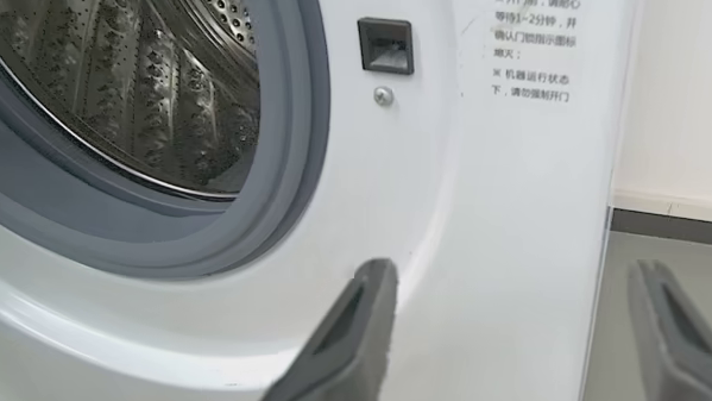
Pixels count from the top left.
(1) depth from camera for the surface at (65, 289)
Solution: 481 millimetres
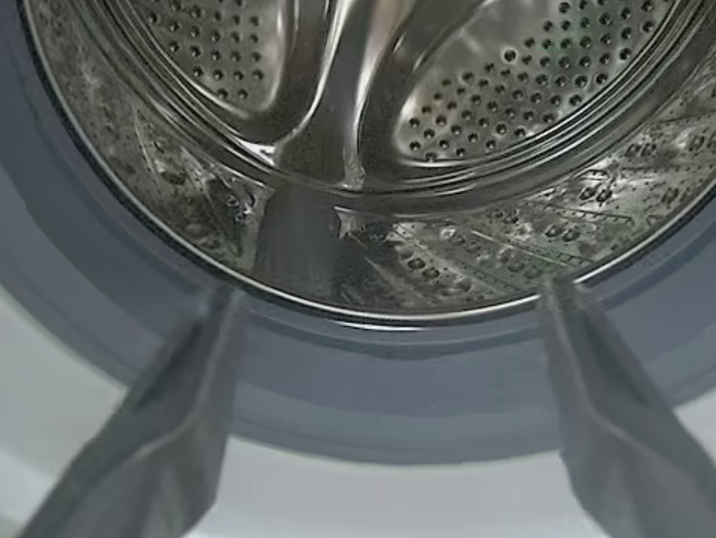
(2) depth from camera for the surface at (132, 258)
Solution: 327 millimetres
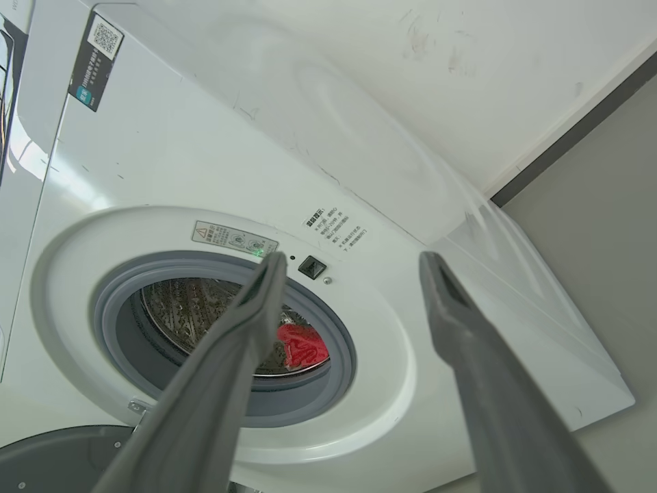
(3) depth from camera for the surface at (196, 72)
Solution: 250 millimetres
